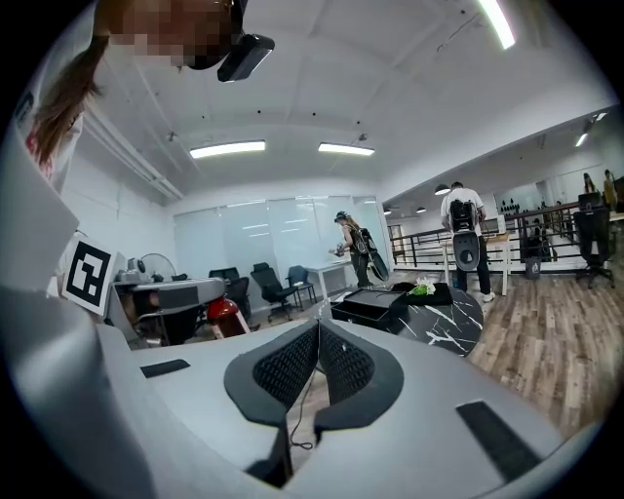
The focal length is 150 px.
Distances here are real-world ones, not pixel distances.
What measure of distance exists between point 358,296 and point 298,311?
7.386ft

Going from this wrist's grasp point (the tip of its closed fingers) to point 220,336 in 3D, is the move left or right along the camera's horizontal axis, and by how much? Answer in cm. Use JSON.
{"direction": "left", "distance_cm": 12.4}

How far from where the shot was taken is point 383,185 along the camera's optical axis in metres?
4.113

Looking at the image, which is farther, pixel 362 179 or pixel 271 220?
pixel 362 179

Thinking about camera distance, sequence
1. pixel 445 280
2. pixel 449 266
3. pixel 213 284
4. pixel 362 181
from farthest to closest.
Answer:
pixel 362 181, pixel 449 266, pixel 445 280, pixel 213 284

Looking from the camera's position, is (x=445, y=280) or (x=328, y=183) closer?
(x=445, y=280)

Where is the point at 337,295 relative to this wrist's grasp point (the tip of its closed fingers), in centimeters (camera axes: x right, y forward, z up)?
(13.8, 85.4, -26.6)

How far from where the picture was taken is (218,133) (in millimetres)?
2108

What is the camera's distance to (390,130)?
2936 mm

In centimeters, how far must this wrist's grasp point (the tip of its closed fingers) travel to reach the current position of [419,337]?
46.3

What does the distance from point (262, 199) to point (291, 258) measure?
5.083 feet

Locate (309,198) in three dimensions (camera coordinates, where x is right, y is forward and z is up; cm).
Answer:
(-22.4, 359.1, 127.1)

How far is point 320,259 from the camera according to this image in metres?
3.524

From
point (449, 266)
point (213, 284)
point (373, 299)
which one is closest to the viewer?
point (213, 284)

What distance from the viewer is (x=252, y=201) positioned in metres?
3.152

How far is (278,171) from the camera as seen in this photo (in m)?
3.393

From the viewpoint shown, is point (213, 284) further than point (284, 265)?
No

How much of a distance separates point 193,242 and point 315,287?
116.63 inches

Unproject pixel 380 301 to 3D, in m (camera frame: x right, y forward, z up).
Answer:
(0.254, 0.555, -0.217)

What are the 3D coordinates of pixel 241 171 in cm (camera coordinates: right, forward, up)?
(-188.8, 311.2, 190.1)

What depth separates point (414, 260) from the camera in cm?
366.4

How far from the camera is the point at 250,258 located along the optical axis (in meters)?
3.011

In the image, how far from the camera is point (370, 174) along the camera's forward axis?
4.234 meters

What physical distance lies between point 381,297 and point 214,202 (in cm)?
372.2

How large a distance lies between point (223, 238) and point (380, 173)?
4676 mm

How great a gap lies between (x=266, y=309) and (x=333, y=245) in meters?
2.188

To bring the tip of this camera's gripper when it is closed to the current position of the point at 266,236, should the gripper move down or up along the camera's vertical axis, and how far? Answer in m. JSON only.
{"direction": "up", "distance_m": 0.328}
